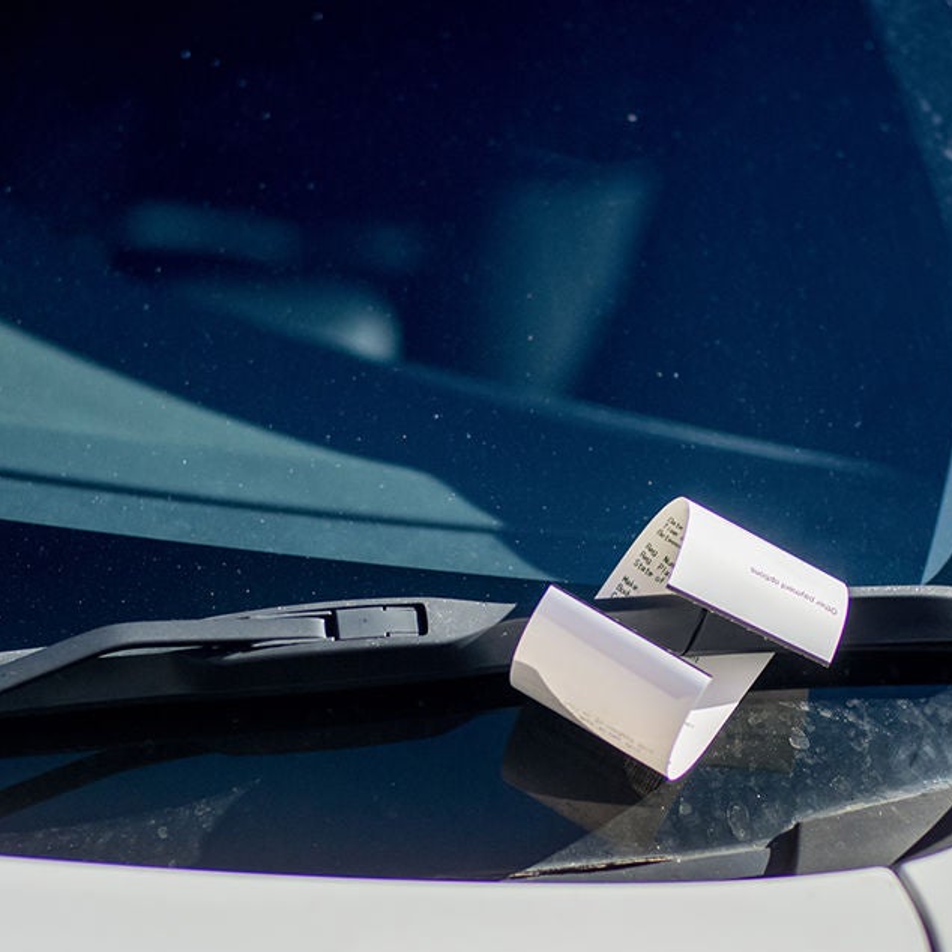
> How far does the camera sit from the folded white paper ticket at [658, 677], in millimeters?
895
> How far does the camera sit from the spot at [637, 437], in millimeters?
1009
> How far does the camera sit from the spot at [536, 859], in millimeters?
904
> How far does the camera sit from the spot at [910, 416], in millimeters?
1023
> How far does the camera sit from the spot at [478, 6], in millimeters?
1101
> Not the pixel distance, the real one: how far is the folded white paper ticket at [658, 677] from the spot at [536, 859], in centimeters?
8.8
